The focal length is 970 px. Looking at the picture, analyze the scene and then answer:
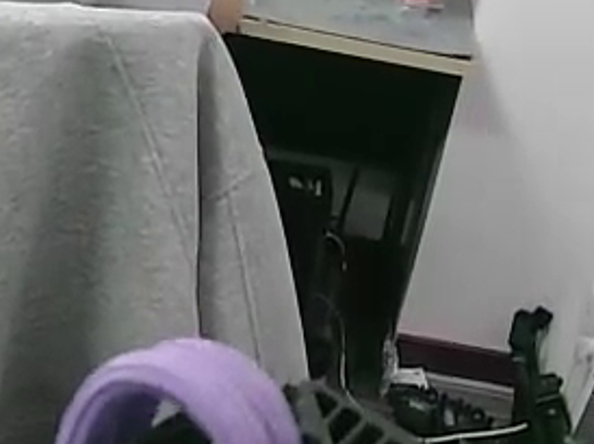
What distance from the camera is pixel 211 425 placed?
0.114m

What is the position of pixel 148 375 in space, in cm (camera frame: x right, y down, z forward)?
(-1.8, 1.9, 12.0)

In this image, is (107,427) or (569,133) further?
(569,133)

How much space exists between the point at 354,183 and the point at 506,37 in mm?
374

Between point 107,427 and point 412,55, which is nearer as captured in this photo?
point 107,427

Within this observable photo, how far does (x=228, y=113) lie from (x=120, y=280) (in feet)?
0.468

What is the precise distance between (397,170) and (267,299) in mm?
1051

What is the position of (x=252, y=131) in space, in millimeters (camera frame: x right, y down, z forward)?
(-33, -68, 737)

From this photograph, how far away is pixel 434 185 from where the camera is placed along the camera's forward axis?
5.655ft

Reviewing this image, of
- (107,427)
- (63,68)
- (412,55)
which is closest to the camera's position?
(107,427)

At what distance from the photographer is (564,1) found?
1.584 m

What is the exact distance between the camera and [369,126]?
68.01 inches

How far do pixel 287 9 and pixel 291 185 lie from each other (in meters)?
0.299

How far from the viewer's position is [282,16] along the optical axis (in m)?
1.539

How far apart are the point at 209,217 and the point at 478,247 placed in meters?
1.150

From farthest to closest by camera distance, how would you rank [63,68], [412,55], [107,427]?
[412,55], [63,68], [107,427]

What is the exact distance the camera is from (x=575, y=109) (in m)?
1.623

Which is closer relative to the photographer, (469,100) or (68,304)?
(68,304)

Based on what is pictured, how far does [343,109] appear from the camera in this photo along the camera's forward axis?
1712 millimetres

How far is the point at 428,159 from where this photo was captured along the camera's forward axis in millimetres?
1715

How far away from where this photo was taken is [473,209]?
5.837ft

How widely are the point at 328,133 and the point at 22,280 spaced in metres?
1.094

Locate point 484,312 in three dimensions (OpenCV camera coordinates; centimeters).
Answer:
(35.4, 17.2, 182.3)
